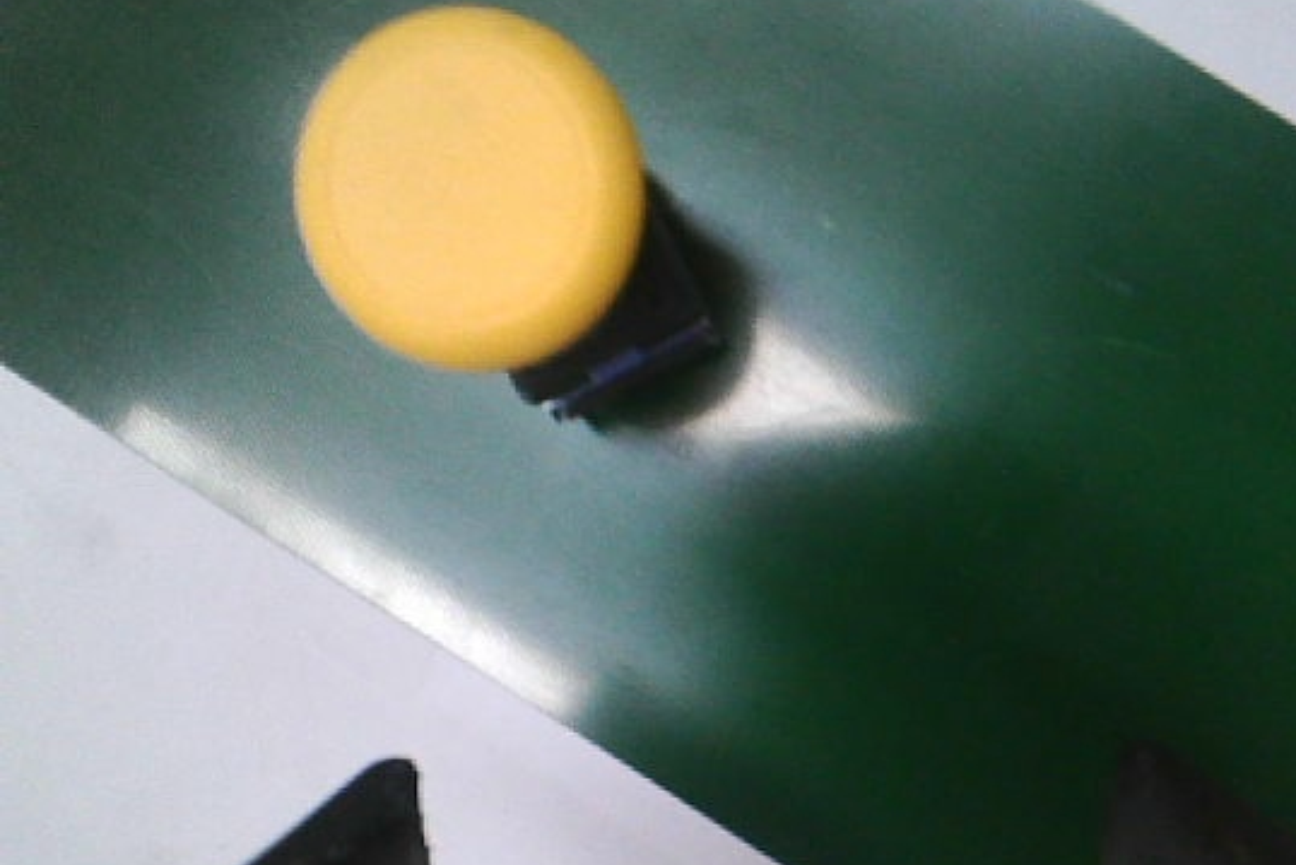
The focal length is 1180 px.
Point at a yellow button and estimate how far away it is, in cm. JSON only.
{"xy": [468, 162], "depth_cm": 13.0}
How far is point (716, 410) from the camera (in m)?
0.202
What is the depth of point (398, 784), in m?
0.106
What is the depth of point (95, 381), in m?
0.207
